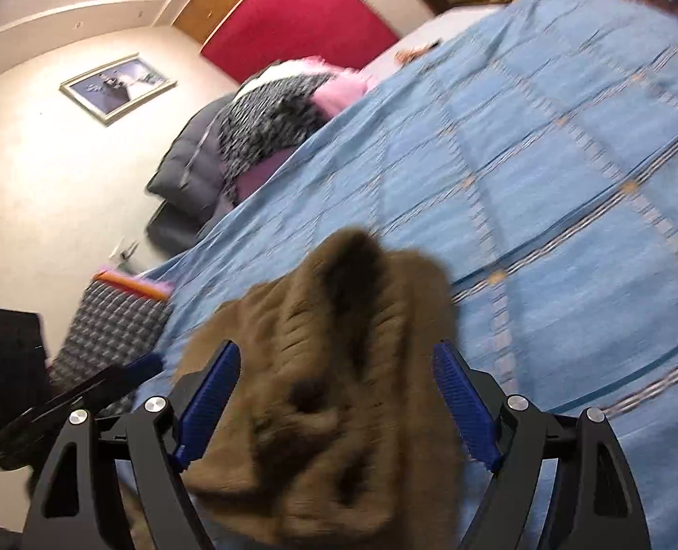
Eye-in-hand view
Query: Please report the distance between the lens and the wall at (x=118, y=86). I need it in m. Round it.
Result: About 1.52 m.
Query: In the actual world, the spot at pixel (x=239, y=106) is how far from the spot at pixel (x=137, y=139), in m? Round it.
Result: About 0.92 m.
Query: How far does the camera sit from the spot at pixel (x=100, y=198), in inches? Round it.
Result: About 48 in.
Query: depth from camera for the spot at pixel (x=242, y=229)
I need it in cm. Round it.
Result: About 78 cm.
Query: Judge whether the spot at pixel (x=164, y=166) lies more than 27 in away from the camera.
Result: Yes.
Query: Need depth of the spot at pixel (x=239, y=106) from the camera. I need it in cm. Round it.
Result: About 132 cm.
